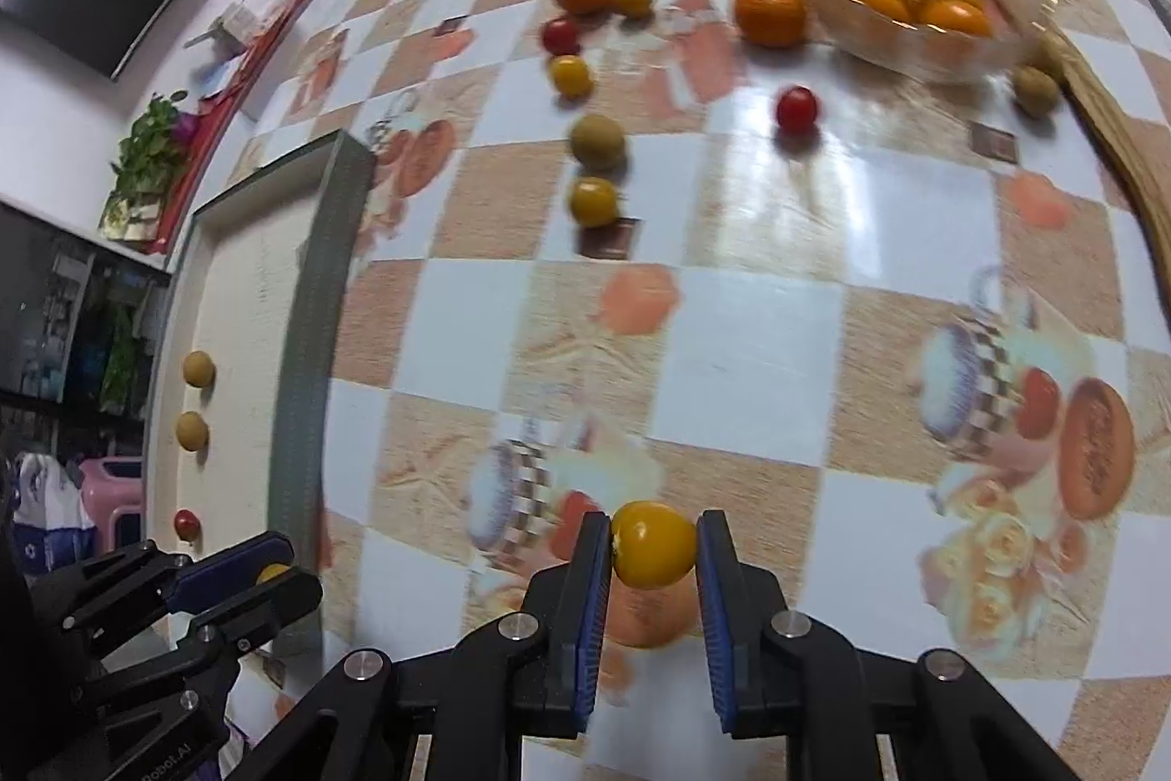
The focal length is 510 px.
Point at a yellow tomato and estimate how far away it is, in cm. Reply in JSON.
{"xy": [651, 536], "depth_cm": 11.4}
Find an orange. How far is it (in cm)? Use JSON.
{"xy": [767, 8], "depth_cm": 17.6}
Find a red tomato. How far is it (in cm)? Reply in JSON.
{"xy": [795, 110], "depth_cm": 17.6}
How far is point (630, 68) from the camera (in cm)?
21.8
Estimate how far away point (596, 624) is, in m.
0.087
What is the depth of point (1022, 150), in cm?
16.1
